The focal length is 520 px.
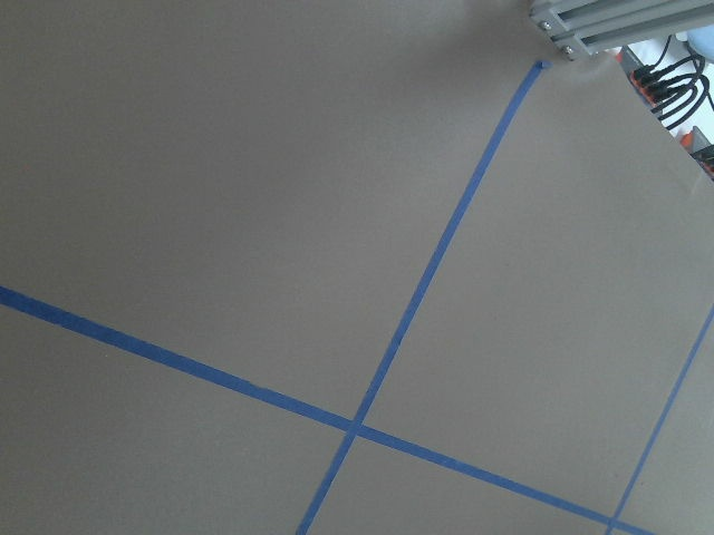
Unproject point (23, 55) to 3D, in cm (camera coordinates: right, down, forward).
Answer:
(-18.7, -12.1, 28.9)

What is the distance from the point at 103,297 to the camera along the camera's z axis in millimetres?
328

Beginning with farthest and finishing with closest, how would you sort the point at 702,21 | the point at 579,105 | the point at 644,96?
1. the point at 644,96
2. the point at 579,105
3. the point at 702,21

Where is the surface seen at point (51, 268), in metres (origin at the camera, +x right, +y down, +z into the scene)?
(-0.184, -0.002, 0.312)

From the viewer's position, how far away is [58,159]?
1.001 feet

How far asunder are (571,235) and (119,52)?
41.0 centimetres

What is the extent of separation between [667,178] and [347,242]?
37.7cm

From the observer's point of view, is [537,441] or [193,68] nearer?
[193,68]

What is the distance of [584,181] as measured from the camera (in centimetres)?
49.6

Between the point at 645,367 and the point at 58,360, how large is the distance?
58.0 cm

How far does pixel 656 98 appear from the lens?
0.616 metres

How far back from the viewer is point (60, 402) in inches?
12.85

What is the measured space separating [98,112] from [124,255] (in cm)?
8.8

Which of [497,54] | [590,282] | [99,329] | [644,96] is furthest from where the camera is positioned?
[644,96]

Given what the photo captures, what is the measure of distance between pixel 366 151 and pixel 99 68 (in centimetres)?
18.3

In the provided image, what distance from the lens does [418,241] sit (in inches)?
16.75

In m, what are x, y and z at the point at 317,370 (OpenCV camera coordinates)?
(-0.031, 0.078, 0.403)

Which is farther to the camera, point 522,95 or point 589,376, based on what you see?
point 589,376

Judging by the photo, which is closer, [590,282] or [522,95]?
[522,95]

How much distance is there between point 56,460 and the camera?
331mm

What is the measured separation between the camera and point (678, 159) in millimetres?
553

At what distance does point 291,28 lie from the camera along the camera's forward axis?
353 millimetres

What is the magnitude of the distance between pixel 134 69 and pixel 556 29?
0.330 metres
